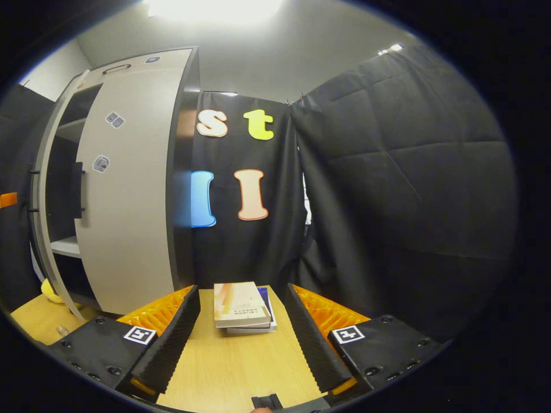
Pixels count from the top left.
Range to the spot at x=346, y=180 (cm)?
76.3 centimetres
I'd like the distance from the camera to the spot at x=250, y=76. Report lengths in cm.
104.7 centimetres
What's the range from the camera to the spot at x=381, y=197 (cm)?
61.2 centimetres
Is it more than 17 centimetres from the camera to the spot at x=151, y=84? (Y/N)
Y
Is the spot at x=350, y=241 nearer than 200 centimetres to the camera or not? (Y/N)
Y
